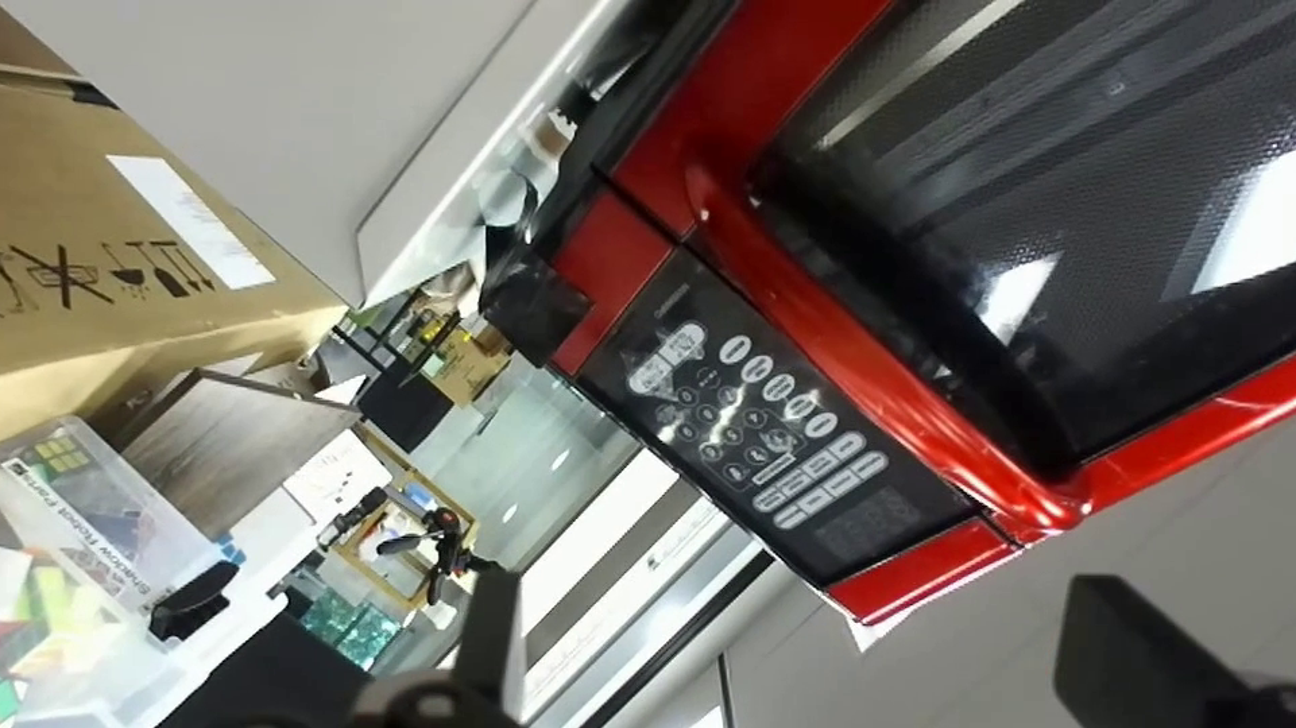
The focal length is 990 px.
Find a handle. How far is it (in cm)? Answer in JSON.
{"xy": [808, 314], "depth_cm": 36.2}
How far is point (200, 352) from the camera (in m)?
1.058
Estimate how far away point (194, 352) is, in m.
1.051
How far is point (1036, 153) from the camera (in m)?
0.348
